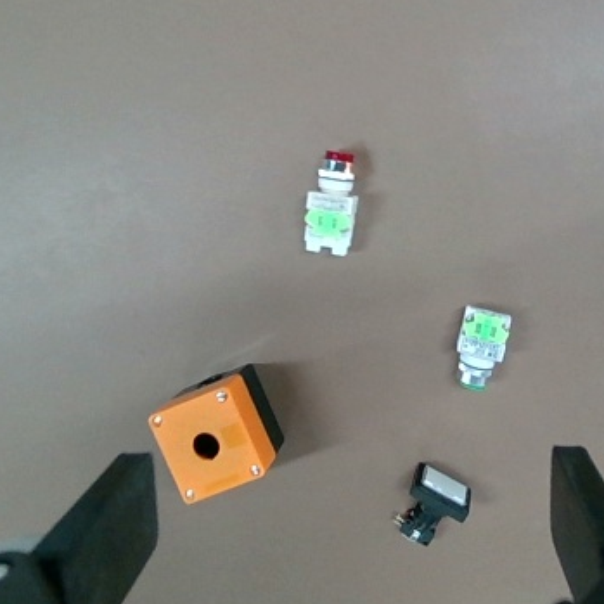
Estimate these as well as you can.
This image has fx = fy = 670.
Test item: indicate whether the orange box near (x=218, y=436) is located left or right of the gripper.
left

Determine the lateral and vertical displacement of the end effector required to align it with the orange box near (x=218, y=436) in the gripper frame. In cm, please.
13.1 centimeters to the left and 14.3 centimeters down

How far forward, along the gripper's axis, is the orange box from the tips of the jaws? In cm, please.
about 34.2 centimeters

